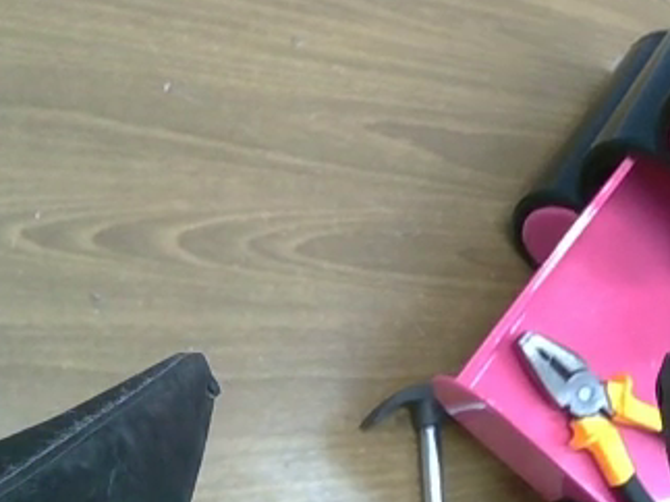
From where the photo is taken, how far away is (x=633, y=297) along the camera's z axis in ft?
1.31

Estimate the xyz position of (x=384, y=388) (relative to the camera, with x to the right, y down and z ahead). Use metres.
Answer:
(0.025, 0.068, 0.399)

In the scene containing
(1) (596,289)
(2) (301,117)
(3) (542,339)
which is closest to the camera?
(3) (542,339)

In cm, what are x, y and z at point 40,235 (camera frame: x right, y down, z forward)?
(-12.2, -0.6, 36.3)

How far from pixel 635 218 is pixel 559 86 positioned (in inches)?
6.40

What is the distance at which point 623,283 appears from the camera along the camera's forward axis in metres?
0.40

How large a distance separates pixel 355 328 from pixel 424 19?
0.21m

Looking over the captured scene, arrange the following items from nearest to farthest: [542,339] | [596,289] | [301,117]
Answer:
[542,339] < [596,289] < [301,117]

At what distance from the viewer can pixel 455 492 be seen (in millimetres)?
392

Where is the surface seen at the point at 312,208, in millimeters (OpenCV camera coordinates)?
(-11, -22, 422)

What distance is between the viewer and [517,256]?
465 mm

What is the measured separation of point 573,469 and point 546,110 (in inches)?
10.01

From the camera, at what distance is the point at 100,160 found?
0.39 meters

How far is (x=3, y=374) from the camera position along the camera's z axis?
0.34m

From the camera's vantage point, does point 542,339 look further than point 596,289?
No

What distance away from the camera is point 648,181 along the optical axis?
0.40 m

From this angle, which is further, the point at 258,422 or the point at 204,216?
the point at 204,216

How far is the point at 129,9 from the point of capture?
0.42 m

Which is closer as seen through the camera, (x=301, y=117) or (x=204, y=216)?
(x=204, y=216)

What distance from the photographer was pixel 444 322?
1.404ft

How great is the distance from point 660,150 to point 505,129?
15.0 centimetres

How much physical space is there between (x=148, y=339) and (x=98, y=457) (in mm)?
257

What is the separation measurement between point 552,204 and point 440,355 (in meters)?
0.10
